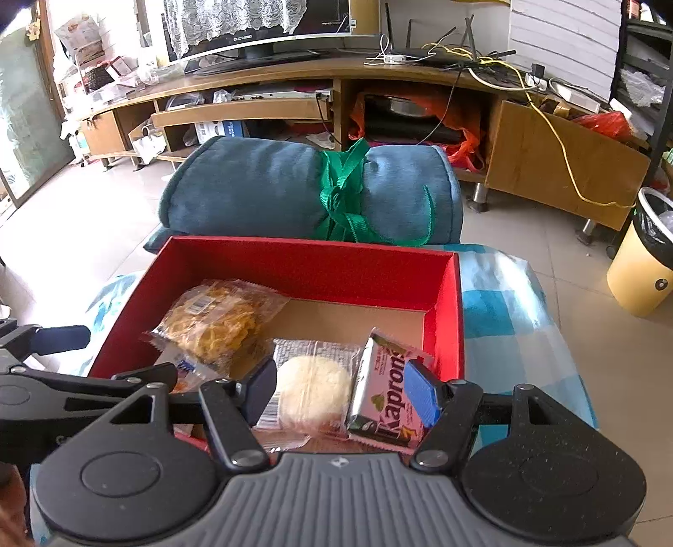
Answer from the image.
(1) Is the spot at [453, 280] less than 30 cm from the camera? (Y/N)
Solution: Y
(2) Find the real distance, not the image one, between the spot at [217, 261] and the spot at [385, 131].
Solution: About 63.2 cm
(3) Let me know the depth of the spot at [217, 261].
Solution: About 29.7 cm
